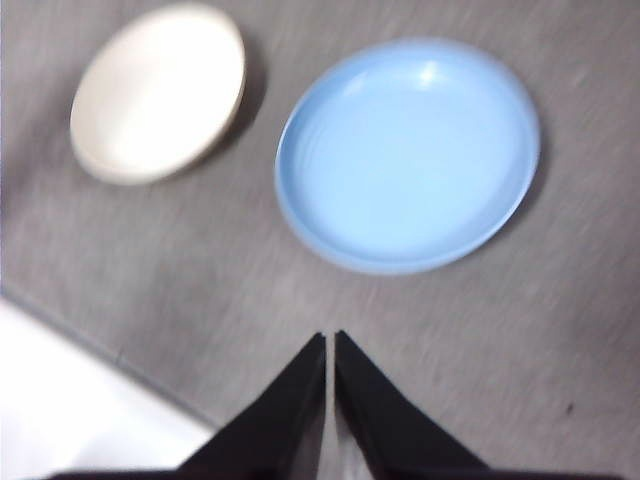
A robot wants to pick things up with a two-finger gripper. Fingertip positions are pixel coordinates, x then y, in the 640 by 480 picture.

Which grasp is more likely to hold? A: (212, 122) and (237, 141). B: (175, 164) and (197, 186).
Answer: A

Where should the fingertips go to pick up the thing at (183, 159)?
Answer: [[224, 112], [245, 120]]

